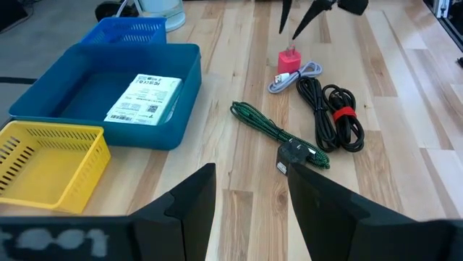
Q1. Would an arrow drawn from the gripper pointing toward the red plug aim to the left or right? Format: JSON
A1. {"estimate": "right"}

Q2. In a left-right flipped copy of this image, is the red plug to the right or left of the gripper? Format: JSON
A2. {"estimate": "left"}

